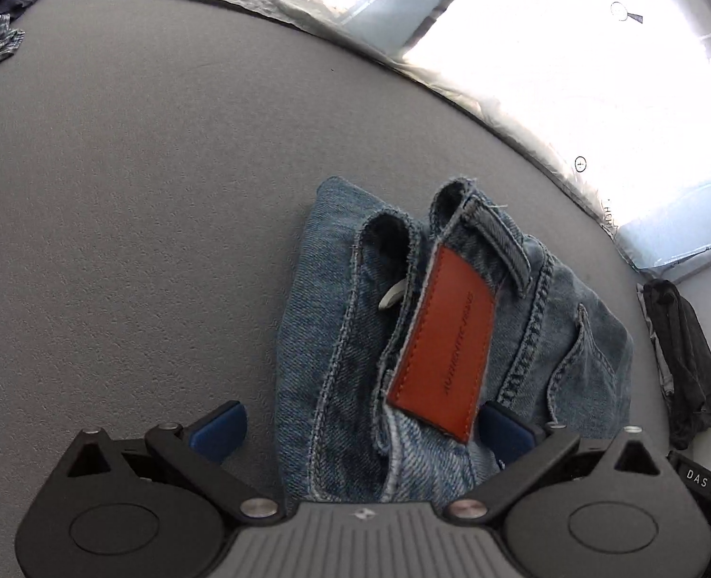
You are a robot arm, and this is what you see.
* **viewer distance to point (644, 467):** 0.059 m.
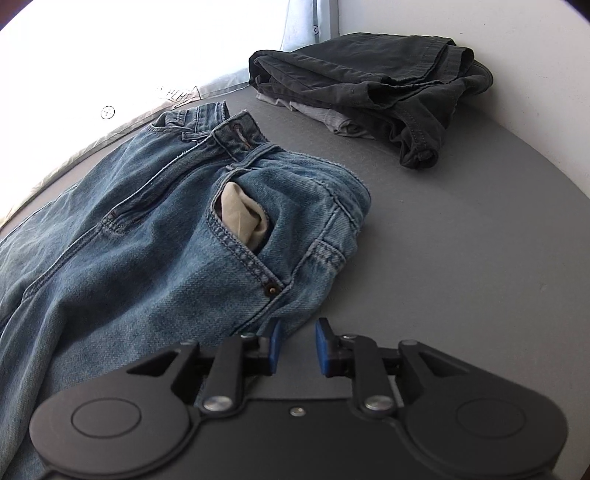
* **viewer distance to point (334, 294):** 0.177 m.
